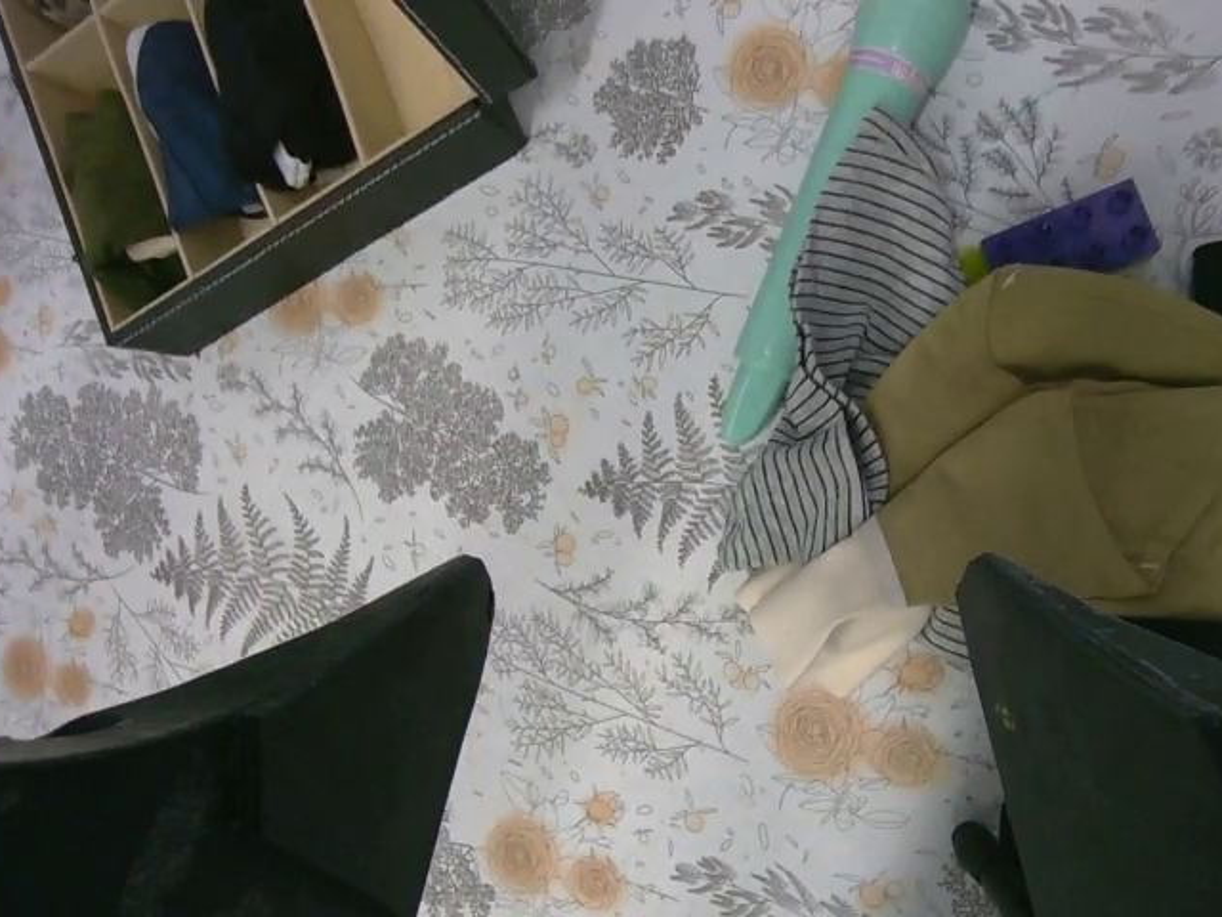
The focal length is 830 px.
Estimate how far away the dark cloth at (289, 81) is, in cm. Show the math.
Physical size ≈ 5.6 cm
Edges: (221, 102), (328, 70)
Size in pixels = √((328 − 221)² + (102 − 70)²) = 112 px
Depth = focal length × physical size / size in pixels = 830 × 5.6 / 112 = 41.5 cm
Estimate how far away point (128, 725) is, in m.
0.07
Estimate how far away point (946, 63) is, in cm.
34.9
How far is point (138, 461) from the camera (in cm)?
49.4
